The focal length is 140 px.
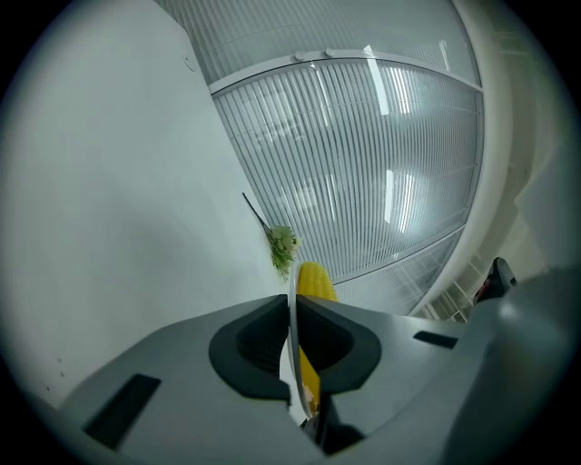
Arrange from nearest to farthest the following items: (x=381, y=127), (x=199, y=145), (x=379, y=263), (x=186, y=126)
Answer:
1. (x=186, y=126)
2. (x=199, y=145)
3. (x=381, y=127)
4. (x=379, y=263)

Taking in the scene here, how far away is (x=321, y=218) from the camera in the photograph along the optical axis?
1.828 ft

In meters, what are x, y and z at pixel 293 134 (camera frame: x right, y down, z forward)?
(0.007, -0.306, 0.380)

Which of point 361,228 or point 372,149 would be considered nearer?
point 372,149

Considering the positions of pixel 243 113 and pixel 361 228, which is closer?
pixel 243 113

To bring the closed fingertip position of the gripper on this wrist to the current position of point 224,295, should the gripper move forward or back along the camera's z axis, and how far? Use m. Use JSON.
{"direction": "forward", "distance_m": 0.048}

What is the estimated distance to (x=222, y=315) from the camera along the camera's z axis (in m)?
0.067

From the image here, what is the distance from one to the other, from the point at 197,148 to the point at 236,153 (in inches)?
9.38

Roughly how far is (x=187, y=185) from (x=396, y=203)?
2.488 ft

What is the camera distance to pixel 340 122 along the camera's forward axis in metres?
0.364

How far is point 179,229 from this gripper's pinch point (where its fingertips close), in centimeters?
13.8

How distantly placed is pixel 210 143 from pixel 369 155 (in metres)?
0.515

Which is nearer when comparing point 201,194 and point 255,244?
point 201,194

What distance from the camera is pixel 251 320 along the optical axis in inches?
2.60

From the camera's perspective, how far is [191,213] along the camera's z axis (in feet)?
0.474

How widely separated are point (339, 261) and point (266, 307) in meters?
0.694

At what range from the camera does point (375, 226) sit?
61.2 centimetres

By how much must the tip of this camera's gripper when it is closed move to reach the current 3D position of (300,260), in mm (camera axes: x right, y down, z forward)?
(35, 90, 566)

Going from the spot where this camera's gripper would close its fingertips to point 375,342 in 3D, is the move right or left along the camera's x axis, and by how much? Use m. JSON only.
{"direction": "right", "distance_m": 0.028}

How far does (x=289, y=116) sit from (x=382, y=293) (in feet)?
4.626

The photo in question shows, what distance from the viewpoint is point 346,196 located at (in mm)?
513

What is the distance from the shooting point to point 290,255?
46.4cm

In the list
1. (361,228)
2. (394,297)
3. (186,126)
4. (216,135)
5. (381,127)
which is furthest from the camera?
(394,297)

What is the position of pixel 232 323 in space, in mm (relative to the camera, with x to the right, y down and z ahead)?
(-31, 48, 61)

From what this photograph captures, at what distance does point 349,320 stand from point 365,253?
29.80 inches

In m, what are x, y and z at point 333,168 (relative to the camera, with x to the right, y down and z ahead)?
(0.151, -0.226, 0.452)

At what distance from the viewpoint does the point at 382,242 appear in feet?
2.237
